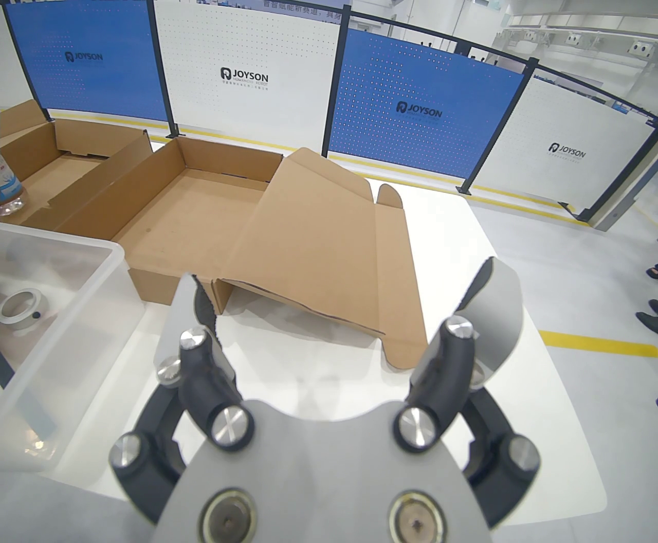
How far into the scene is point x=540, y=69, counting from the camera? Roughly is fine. Roughly 172 cm from the viewpoint.
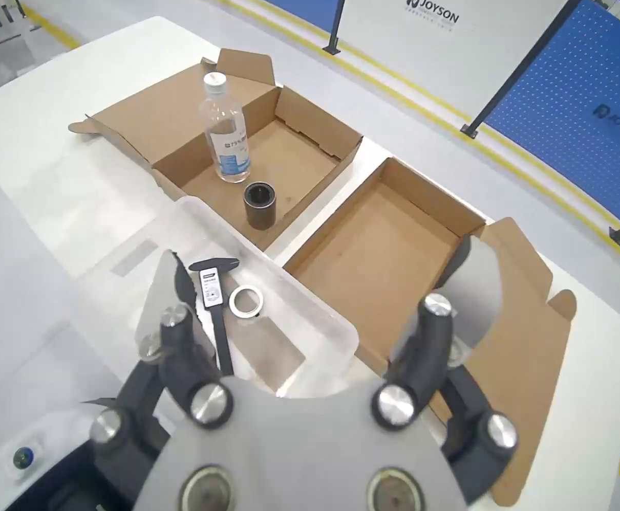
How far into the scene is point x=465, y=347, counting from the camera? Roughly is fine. Roughly 9 cm from the viewpoint.
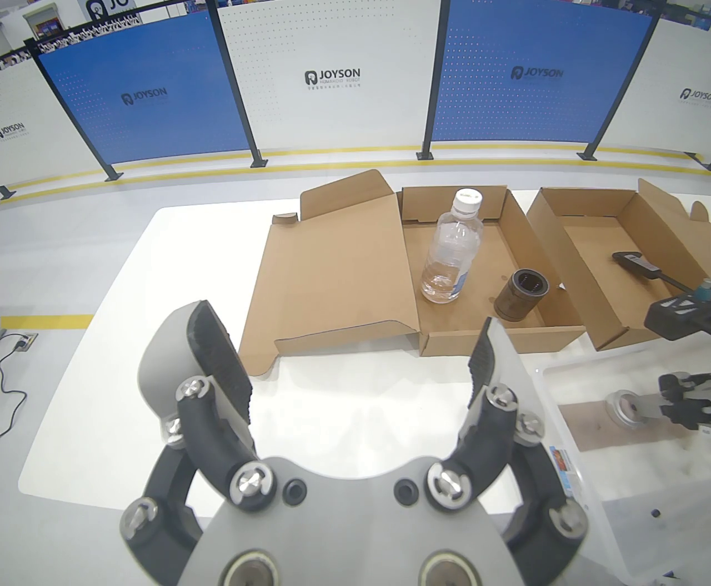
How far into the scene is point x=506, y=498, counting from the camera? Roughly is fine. Roughly 29 cm from the viewpoint.
